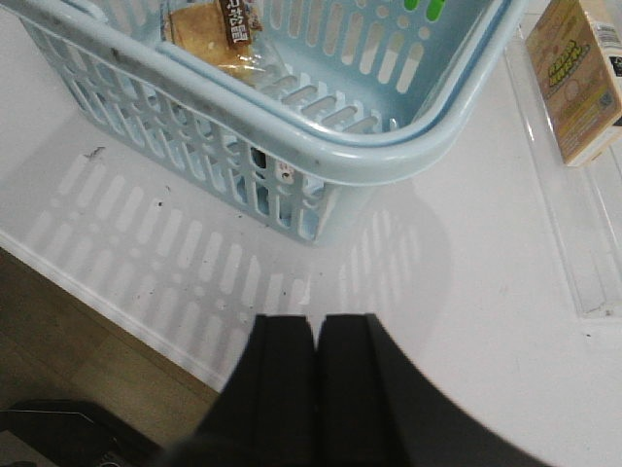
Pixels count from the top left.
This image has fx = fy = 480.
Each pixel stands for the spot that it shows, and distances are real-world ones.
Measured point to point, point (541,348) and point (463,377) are 69 millimeters apart.
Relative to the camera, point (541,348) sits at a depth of 372 millimeters.
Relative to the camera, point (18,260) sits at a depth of 374 millimeters.
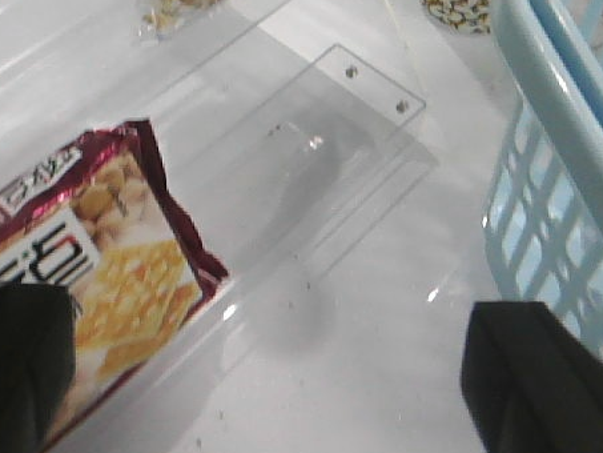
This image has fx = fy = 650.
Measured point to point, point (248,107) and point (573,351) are 375 millimeters apart.
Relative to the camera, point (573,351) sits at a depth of 97 millimeters.
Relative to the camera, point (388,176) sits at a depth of 424 millimeters.
